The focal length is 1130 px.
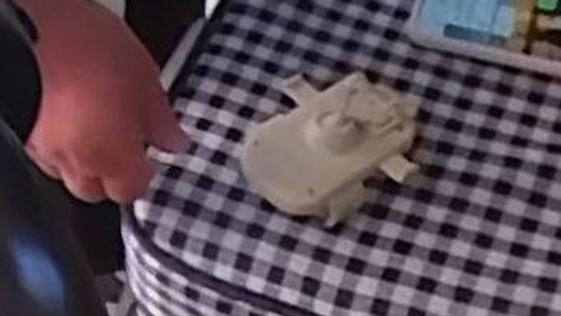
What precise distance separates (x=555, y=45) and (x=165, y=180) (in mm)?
263

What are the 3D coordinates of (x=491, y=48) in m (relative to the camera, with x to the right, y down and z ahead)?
(0.133, -0.069, 0.733)

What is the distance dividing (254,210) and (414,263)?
0.10 meters

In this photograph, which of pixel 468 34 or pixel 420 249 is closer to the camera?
pixel 420 249

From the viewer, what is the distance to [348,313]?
24.65 inches

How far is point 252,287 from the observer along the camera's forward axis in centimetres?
63.8

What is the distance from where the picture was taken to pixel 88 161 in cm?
57.7

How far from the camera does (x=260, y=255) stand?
0.64 m

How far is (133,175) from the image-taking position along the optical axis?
23.69 inches

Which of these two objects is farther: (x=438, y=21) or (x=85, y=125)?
(x=438, y=21)

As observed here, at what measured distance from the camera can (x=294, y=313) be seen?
0.63 m

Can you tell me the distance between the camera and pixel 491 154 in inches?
27.32

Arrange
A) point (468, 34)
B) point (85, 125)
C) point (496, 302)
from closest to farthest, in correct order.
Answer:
point (85, 125)
point (496, 302)
point (468, 34)

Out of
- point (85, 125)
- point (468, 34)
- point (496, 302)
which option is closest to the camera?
point (85, 125)

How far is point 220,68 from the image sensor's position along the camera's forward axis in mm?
719

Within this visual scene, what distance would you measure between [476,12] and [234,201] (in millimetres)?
214

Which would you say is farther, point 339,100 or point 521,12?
point 521,12

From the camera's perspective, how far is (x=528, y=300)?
624 millimetres

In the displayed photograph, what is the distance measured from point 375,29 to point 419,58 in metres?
0.04

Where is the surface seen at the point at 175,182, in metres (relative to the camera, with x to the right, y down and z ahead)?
(-0.062, 0.014, 0.663)

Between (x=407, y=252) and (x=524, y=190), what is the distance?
0.09 m

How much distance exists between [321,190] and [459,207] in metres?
0.09

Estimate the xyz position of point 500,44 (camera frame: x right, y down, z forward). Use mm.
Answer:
(140, -73, 735)
